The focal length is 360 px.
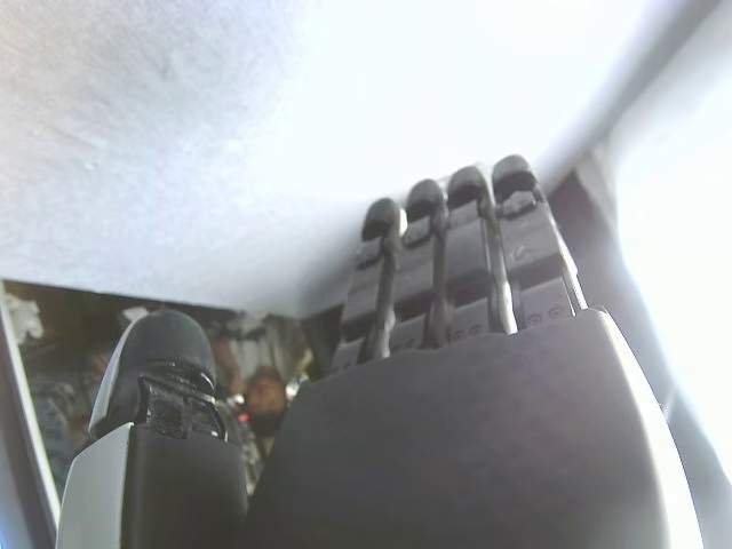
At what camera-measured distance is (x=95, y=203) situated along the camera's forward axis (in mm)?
230

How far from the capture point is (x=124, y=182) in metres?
0.220

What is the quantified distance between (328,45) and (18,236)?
0.242 m

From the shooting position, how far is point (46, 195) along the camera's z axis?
8.01 inches

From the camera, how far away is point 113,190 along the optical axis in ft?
0.735

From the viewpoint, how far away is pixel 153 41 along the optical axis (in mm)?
142

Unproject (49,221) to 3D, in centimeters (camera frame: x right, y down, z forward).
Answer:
(-22.6, -3.8, 22.8)

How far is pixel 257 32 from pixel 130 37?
0.166 feet

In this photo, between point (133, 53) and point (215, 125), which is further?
point (215, 125)

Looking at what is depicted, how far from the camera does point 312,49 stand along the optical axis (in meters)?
0.178

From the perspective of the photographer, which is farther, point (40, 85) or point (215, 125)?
point (215, 125)

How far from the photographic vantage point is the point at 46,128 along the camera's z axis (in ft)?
0.528

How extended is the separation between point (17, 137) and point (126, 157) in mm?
48

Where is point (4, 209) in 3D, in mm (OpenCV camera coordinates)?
(-228, -41, 200)

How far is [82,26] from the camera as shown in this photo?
126 mm

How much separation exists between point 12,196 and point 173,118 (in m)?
0.107

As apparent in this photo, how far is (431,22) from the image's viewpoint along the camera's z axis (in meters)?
0.189

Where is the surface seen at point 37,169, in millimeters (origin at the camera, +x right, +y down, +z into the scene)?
(-189, -58, 183)

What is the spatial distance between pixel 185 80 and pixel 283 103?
2.13 inches

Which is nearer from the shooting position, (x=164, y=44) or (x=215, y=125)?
(x=164, y=44)

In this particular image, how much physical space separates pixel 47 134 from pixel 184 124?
0.062 m
